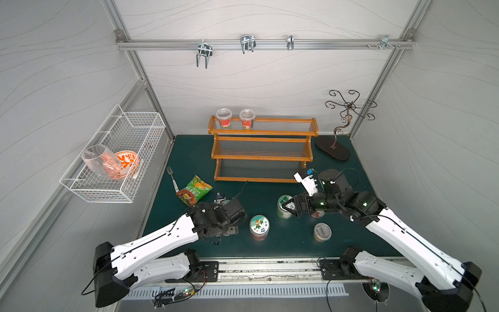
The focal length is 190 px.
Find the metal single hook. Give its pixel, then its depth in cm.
(290, 44), 80.4 cm
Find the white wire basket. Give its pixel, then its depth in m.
(112, 166), 0.564 m
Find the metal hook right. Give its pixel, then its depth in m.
(385, 39), 0.788 m
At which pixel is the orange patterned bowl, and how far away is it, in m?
(129, 161), 0.690 m
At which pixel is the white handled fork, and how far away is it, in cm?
(170, 171), 106.4 cm
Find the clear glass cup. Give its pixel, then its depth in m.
(97, 157), 0.483 m
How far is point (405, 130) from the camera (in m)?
0.844
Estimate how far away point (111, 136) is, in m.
0.710
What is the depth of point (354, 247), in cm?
68.6
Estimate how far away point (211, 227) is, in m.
0.489
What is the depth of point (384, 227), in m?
0.460
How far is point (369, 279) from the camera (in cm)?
73.8
